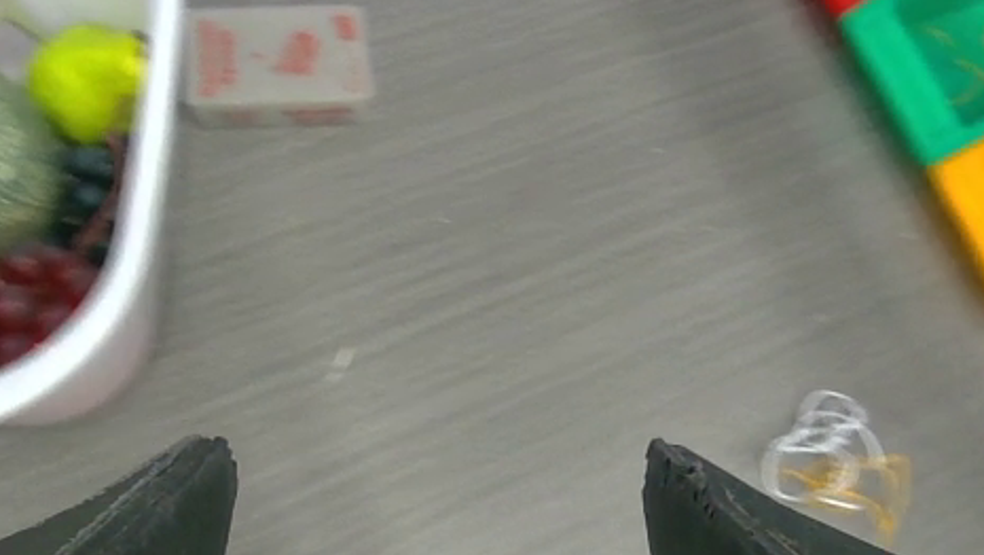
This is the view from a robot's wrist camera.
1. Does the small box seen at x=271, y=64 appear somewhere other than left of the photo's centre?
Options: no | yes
no
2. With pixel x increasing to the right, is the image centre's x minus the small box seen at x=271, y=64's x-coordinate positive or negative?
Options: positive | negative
positive
